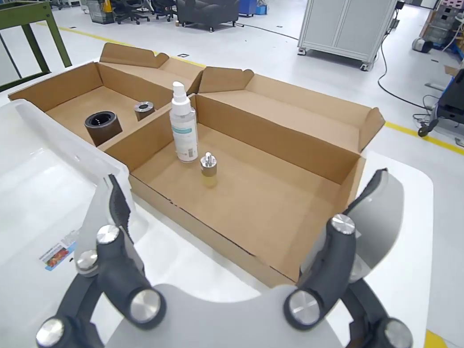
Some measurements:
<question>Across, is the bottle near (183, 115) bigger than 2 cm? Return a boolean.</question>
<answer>True</answer>
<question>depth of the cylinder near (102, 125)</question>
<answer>34.2 cm.</answer>
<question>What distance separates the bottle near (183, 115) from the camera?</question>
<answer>31.4 cm.</answer>
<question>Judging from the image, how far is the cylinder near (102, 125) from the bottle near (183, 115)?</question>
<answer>13.9 cm.</answer>
